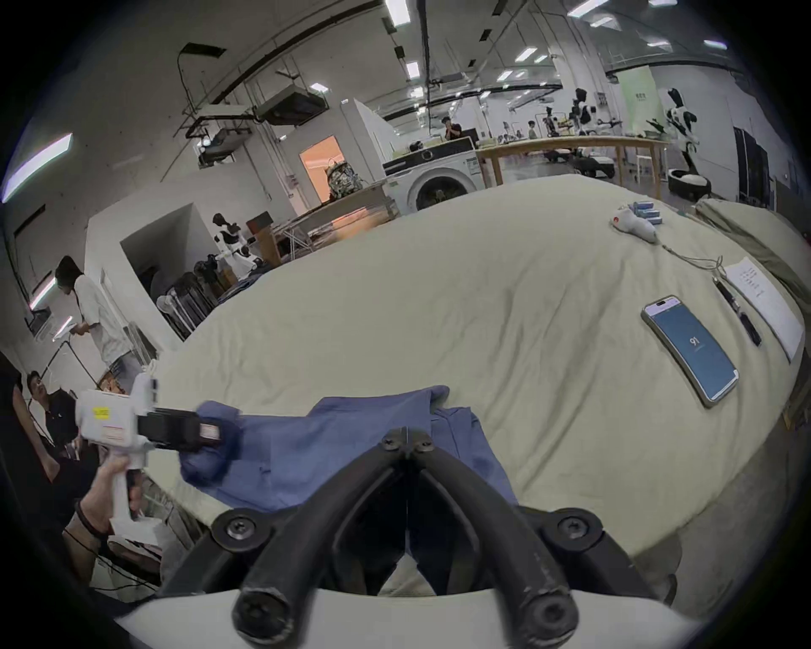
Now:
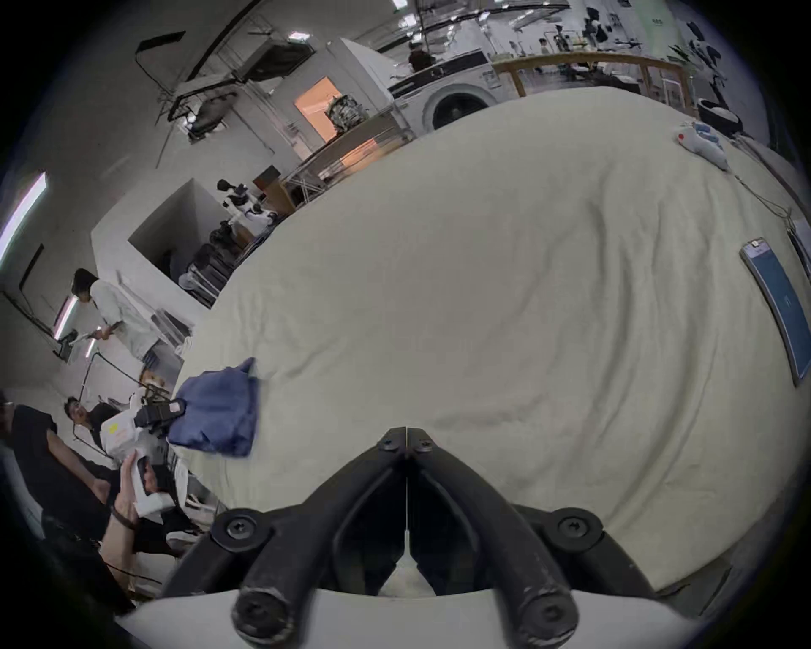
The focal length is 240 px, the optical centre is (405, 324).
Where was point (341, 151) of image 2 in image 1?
[333, 214]
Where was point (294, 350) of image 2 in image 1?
[268, 385]
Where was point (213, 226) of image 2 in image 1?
[200, 257]
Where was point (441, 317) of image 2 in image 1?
[382, 369]
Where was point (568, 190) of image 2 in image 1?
[497, 278]
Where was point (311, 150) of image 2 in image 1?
[305, 206]
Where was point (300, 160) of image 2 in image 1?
[294, 214]
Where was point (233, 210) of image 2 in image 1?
[223, 246]
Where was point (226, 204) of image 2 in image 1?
[217, 239]
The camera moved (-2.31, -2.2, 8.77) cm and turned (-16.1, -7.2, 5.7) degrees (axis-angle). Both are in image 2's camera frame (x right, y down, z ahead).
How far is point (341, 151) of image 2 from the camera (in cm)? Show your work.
Match in image 1: (333, 214)
Lens distortion: too large to triangulate
Depth by eye ≈ 129.5 cm
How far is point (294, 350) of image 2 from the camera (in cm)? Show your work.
Match in image 1: (268, 385)
Lens distortion: too large to triangulate
Depth by eye ≈ 32.7 cm
